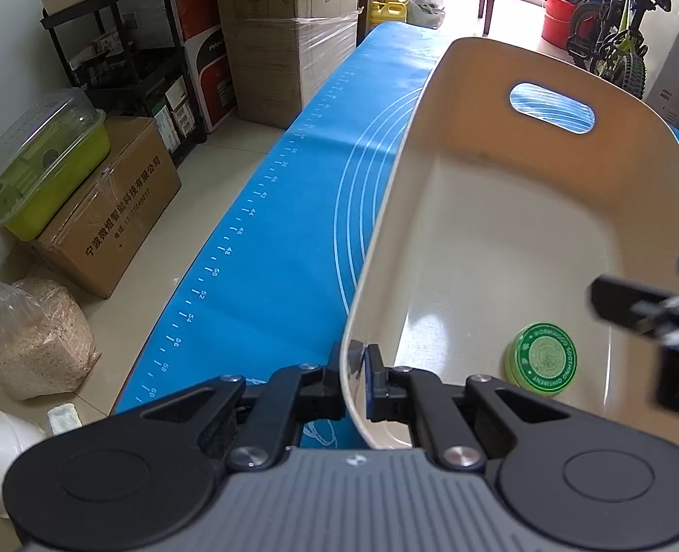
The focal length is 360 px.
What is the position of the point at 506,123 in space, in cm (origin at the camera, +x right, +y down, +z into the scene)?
(14.7, -13.6, 27.6)

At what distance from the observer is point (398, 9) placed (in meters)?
1.148

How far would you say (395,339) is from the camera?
0.750 feet

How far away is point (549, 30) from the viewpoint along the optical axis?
150.7 cm

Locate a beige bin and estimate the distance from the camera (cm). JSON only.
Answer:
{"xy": [454, 249], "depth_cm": 26.6}

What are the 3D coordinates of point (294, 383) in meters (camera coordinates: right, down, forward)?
(-0.012, 0.028, 0.092)

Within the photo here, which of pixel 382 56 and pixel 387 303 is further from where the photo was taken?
pixel 382 56

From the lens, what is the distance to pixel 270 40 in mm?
787

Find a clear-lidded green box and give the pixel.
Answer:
(42, 162)

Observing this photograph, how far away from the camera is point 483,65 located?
0.240 m

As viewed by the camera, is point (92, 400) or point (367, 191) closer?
point (367, 191)

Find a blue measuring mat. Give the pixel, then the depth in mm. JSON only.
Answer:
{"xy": [270, 239], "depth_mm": 275}

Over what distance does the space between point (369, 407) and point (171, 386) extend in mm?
176

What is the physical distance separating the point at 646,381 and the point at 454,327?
0.150m

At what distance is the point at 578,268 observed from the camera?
0.254m

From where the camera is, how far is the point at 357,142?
0.332 meters

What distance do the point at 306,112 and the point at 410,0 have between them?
147.8cm

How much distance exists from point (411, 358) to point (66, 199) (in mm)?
772

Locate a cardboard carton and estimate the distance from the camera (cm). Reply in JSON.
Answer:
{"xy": [110, 210], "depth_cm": 69.3}

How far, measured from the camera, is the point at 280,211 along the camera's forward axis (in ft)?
0.947

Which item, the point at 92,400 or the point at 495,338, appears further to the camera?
the point at 92,400
